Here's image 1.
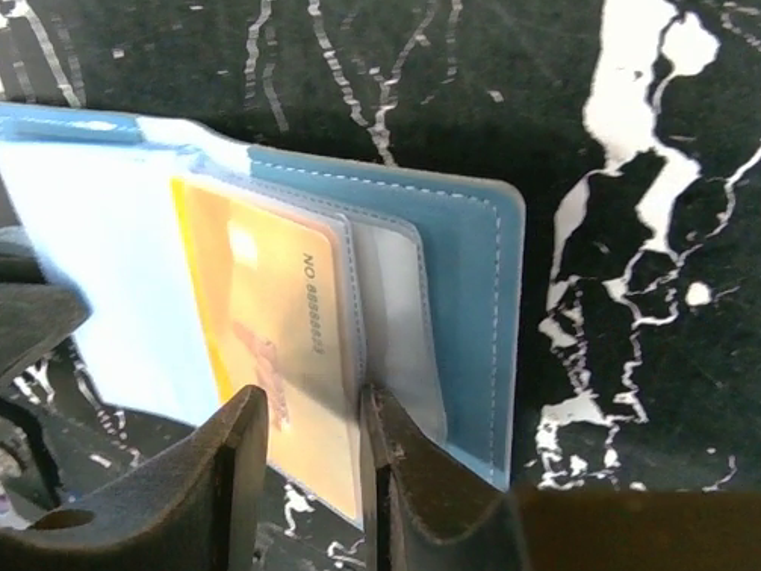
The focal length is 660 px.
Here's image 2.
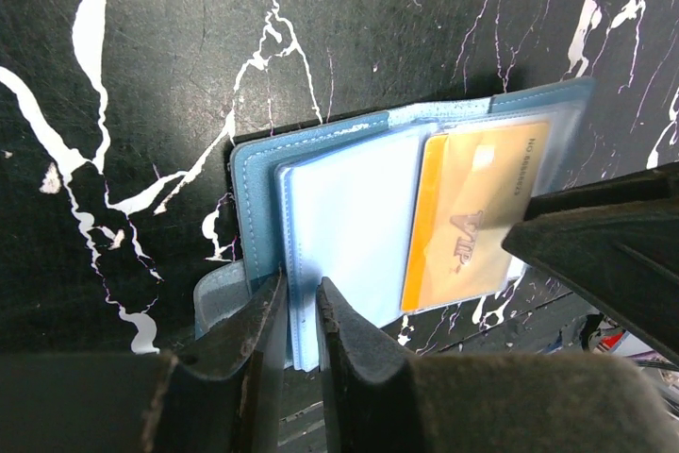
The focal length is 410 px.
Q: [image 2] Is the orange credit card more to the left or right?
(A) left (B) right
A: (B)
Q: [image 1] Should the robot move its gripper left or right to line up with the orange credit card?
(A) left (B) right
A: (A)
